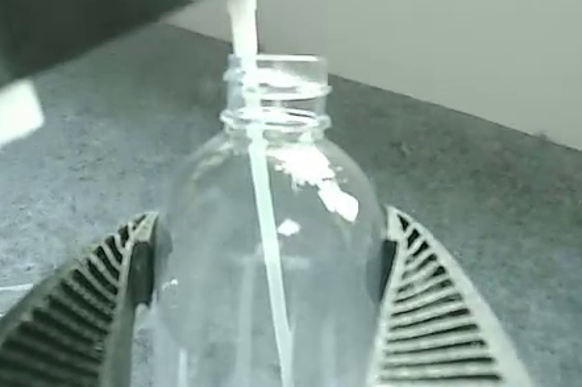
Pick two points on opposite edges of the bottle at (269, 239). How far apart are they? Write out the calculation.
Physical size: about 4.3 cm
Edges: (155, 237), (382, 241)
Size in pixels = sqrt((382 - 155)^2 + (241 - 237)^2) = 227 px
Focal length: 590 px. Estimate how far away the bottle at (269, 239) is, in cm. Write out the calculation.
Distance from the camera = focal length * physical size / size in pixels = 590 * 4.3 / 227 = 11.2 cm
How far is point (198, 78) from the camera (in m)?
0.504
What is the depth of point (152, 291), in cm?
11.4
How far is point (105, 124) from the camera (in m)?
0.447
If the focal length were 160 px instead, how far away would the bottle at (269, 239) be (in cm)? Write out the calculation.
Distance from the camera = focal length * physical size / size in pixels = 160 * 4.3 / 227 = 3.0 cm
